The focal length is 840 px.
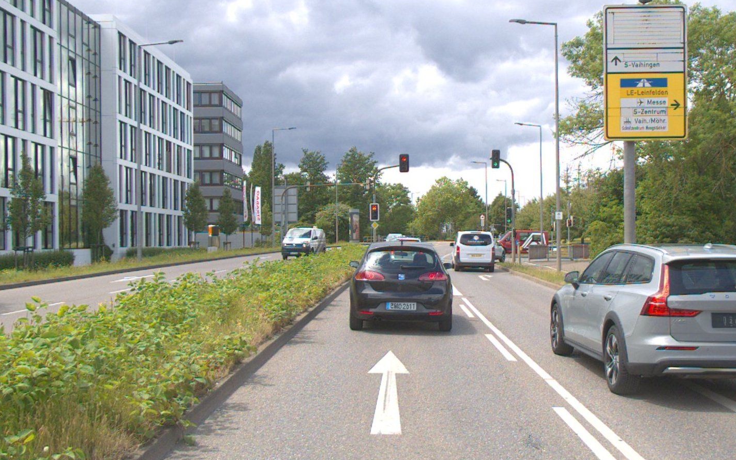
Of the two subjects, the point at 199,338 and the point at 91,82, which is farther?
the point at 91,82

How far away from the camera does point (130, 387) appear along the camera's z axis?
6.41 m

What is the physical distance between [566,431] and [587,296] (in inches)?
139

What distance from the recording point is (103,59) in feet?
228

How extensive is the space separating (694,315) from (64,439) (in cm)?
520

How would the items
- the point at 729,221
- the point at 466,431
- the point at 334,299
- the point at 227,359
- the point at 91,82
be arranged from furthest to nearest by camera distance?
1. the point at 91,82
2. the point at 729,221
3. the point at 334,299
4. the point at 227,359
5. the point at 466,431

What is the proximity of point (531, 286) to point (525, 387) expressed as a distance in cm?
1884

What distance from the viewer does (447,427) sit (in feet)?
22.4

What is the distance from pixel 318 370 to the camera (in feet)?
31.9

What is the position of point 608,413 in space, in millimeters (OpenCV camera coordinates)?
(2147, 1562, 7343)

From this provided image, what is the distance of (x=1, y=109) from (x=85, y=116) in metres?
19.4

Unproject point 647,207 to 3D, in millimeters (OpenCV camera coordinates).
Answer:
(12975, -1005, 38133)

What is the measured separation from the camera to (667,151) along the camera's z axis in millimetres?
34650

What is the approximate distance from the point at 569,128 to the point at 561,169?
4.23 metres

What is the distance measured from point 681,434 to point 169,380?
4.23 metres

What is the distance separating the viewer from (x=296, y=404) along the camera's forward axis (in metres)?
7.66

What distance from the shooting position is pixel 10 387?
15.1 feet

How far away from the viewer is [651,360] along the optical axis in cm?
753

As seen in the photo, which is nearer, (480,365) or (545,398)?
(545,398)

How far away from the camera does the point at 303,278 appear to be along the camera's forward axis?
59.0 ft

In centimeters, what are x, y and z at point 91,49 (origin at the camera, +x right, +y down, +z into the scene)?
(-2257, -1400, 6953)

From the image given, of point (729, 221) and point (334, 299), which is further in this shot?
point (729, 221)

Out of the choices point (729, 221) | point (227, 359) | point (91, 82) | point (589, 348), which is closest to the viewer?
point (227, 359)
